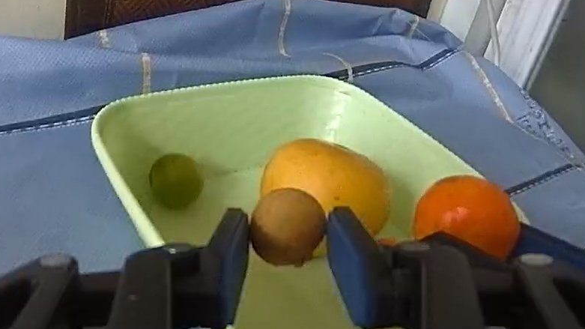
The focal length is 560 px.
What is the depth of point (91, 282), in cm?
9.2
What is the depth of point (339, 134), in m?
0.340
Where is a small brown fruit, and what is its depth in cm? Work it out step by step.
Location: (288, 220)
Edges: (288, 188), (288, 264)
Span in pixels = 264 - 188 = 76 px
Physical span ≈ 2.0 cm
Depth = focal length · physical span / span in pixels = 560 · 2.0 / 76 = 14.7 cm
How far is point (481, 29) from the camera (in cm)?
61.5
